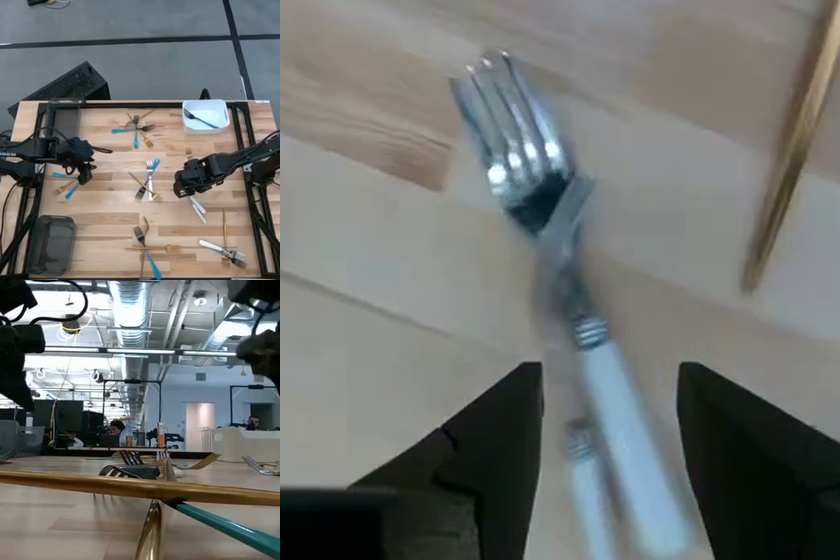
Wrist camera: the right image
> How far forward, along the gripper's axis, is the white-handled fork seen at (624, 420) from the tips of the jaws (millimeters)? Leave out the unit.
54
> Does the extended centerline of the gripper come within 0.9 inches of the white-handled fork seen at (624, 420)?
no
